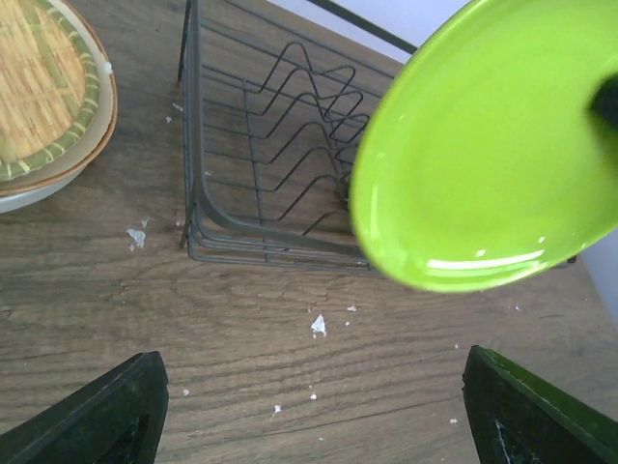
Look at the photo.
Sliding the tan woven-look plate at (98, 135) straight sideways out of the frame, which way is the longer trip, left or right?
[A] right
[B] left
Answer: A
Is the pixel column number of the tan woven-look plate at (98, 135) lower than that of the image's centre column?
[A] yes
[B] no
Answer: A
